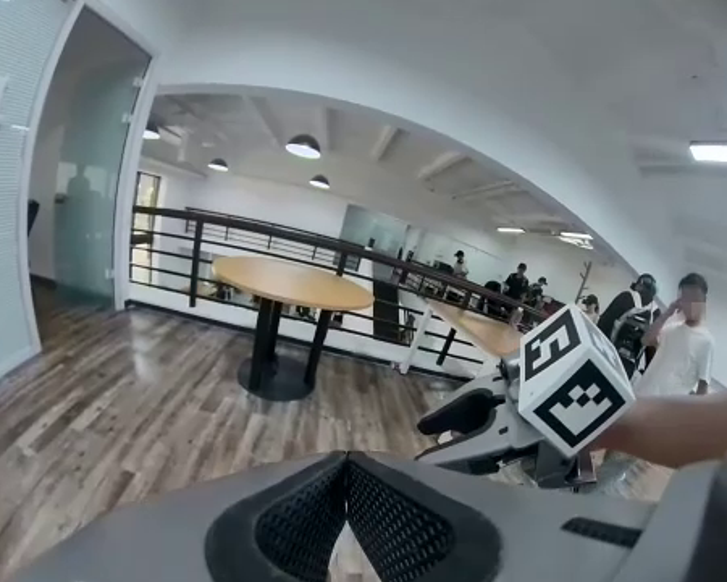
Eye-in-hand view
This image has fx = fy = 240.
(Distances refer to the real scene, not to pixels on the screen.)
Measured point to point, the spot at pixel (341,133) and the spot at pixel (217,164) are 3.3 m apart.
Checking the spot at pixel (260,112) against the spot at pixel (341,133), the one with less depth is the spot at pixel (260,112).
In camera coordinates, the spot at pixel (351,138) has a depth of 5.6 m.
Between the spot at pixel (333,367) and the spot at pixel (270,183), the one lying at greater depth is the spot at pixel (270,183).
